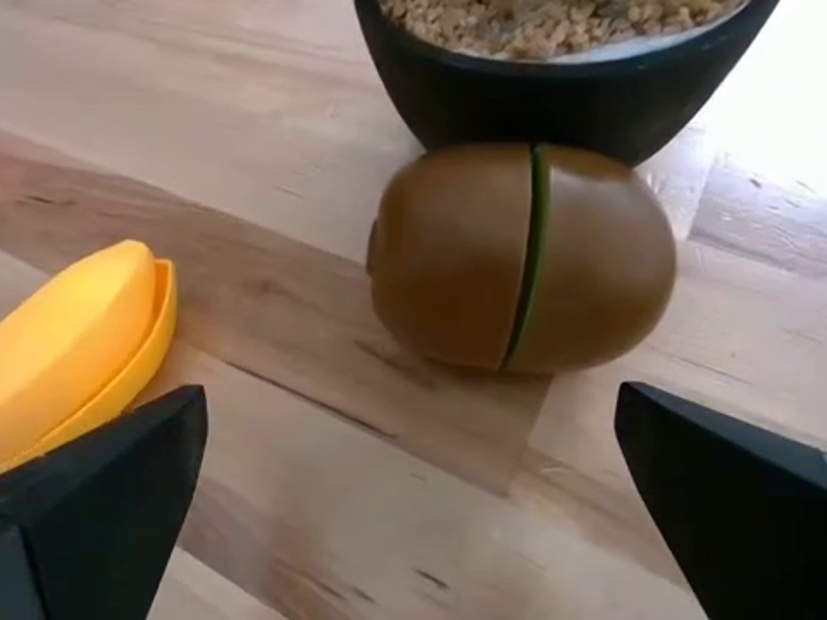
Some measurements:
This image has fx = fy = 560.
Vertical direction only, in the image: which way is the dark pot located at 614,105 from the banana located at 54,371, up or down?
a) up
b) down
a) up
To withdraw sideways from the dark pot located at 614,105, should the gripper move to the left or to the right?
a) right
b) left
b) left
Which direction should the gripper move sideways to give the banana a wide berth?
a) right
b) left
a) right
